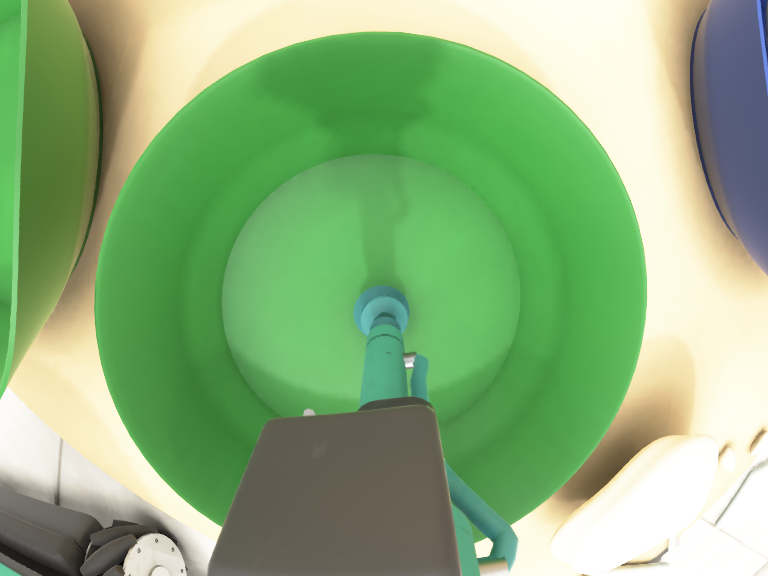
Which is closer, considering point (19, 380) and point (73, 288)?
point (73, 288)

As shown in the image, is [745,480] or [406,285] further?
[745,480]

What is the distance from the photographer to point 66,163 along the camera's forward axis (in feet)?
0.46

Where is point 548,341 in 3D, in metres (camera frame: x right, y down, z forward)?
(0.101, 0.033, 0.215)

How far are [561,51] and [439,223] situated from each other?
0.459 feet

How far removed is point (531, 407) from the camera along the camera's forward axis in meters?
0.21

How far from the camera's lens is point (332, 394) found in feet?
0.74

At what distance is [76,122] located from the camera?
0.472 feet

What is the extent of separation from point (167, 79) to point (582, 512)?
0.43 m

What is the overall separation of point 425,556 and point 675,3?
355 millimetres

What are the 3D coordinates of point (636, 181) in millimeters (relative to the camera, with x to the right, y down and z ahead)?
(174, -73, 211)

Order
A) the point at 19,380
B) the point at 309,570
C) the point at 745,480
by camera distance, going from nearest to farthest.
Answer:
the point at 309,570 < the point at 19,380 < the point at 745,480

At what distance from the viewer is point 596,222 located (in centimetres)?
16.4

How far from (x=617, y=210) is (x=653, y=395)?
0.22 m

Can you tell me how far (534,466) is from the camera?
192 millimetres

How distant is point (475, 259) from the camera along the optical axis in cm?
21.7

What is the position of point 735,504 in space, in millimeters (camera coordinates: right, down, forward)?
(590, 364, 356)

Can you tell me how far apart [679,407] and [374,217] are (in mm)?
339

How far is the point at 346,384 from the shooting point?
0.23 metres

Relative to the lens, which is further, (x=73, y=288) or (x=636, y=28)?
(x=73, y=288)

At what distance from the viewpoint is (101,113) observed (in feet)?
0.62

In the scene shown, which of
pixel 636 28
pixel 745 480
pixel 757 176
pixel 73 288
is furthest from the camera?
pixel 745 480

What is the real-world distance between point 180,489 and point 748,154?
35.8cm
